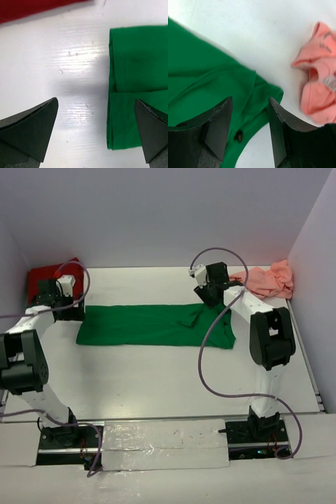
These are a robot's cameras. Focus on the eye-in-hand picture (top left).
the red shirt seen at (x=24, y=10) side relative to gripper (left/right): left
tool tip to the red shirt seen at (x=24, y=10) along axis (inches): 4
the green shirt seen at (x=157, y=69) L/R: right
